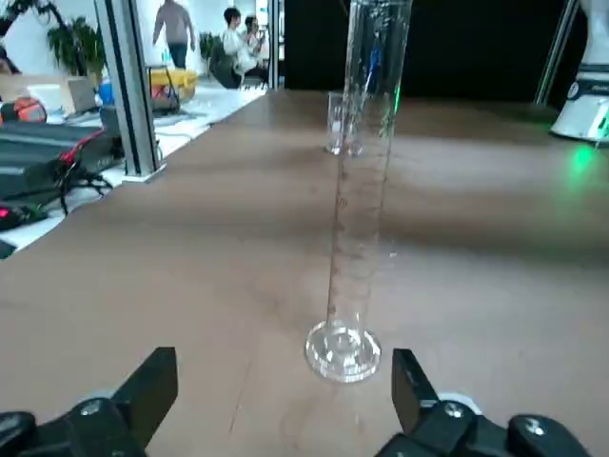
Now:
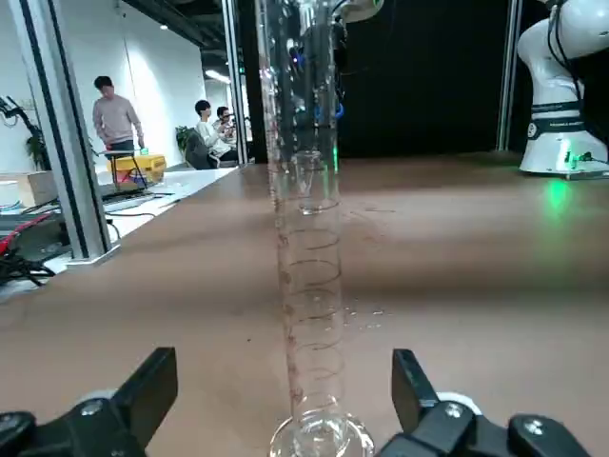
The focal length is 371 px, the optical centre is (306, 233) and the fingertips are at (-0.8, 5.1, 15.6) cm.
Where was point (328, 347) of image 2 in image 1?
[362, 280]
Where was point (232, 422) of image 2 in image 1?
[277, 322]
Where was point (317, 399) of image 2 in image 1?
[345, 314]
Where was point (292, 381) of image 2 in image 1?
[330, 299]
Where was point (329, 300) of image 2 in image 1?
[368, 246]
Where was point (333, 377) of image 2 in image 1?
[360, 301]
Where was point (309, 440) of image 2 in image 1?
[335, 341]
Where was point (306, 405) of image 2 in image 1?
[337, 317]
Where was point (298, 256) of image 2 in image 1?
[351, 202]
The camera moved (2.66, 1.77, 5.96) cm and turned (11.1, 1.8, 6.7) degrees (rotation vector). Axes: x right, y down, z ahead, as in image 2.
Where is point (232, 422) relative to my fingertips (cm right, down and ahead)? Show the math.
Match in image 1: (277, 322)
Lens distortion: small
With the camera's turn undone = (277, 322) rotated by (-11.1, -1.8, -6.7) degrees = (279, 407)
Parallax in x = 279 - 232 = 47 px
Pixels from centre = 279 - 306 = -27 px
Depth = (focal length · move right - pixels from centre · move ahead) / parallax = (371 · 2.66 - (-27) · 5.96) / 47 = (986.86 - (-160.92)) / 47 = 1147.78 / 47 = 24.4 cm
Right of the camera = (x - centre x) · depth / focal length = (232 - 306) · 24.4 / 371 = -4.9 cm
Down from the camera = (y - centre y) · depth / focal length = (422 - 233) · 24.4 / 371 = 12.4 cm
Offset = (right, down, depth) - fingertips = (-4.9, 12.4, 24.4) - (-0.8, 5.1, 15.6) = (-4.1, 7.3, 8.8) cm
Between the fingers? no
